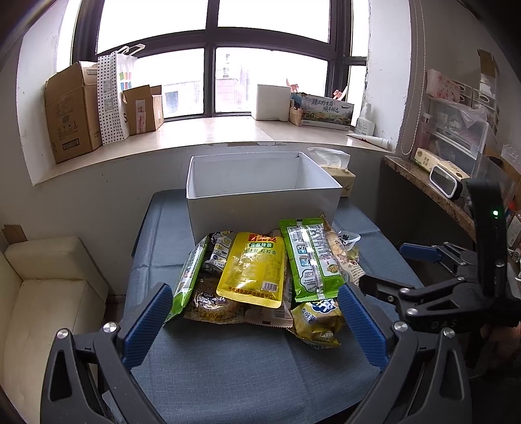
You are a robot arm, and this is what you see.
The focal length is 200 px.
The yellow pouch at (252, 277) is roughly 8.6 cm across.
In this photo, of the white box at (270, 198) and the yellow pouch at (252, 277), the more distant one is the white box.
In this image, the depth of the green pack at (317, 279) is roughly 25.8 cm.
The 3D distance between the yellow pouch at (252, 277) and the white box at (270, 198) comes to 13.6 cm.
